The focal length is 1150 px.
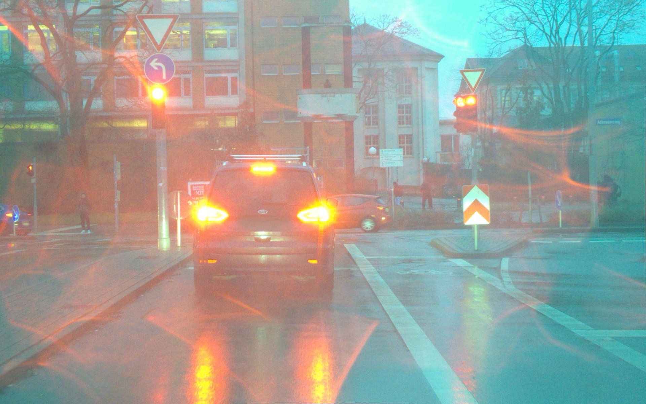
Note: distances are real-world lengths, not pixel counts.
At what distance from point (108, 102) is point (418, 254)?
21.8 feet

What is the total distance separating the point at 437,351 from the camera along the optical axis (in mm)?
22045

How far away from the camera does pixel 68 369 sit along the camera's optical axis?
9.14m

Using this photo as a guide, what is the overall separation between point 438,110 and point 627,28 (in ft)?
12.5

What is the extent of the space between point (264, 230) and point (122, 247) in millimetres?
8497

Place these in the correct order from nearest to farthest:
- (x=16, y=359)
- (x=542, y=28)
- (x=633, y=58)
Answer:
(x=16, y=359) → (x=633, y=58) → (x=542, y=28)

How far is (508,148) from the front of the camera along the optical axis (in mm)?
22053

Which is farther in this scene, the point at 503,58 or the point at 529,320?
the point at 503,58

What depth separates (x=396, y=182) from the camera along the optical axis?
22.3m

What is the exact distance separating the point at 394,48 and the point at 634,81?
577 cm

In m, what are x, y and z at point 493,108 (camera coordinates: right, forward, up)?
(3.78, 25.18, 1.95)

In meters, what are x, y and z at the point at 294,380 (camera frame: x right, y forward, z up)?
(-0.33, 14.41, -2.27)

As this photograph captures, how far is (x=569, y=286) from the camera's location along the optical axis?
2173cm

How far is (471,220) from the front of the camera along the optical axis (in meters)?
22.2

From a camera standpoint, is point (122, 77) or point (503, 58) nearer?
point (122, 77)

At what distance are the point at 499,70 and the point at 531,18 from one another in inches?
134

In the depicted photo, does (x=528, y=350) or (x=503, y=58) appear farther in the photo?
(x=503, y=58)

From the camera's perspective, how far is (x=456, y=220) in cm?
2222

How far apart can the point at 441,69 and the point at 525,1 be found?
3.81 metres

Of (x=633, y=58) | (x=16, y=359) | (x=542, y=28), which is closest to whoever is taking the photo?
(x=16, y=359)

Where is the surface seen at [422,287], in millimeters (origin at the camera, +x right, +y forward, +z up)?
(1962, 22266, -1716)

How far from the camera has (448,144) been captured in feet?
72.8

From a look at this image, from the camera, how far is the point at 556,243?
2190cm
